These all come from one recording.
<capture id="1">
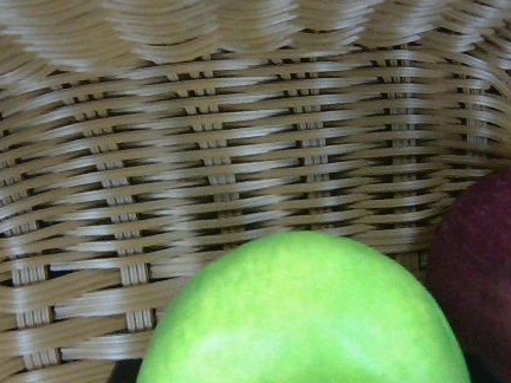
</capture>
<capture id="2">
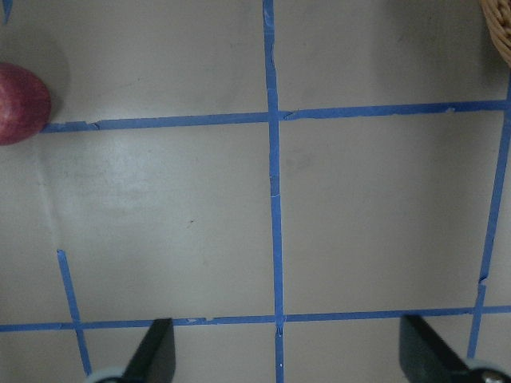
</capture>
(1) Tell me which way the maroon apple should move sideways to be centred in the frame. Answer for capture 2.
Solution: right
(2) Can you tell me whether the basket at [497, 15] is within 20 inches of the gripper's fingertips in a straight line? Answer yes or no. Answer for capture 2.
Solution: yes
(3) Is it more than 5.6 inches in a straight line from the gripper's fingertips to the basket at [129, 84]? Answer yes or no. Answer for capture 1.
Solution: no
